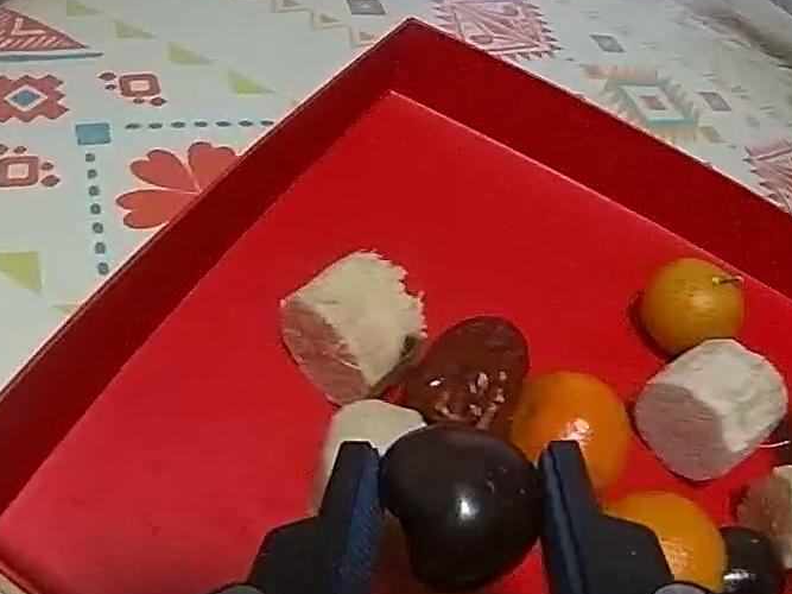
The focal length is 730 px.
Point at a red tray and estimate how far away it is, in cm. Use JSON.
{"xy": [132, 466], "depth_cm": 15.3}
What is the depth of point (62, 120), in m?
0.224
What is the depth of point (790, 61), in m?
0.481
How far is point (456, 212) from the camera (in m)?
0.250
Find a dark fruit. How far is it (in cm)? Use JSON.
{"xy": [462, 492], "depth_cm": 10.8}
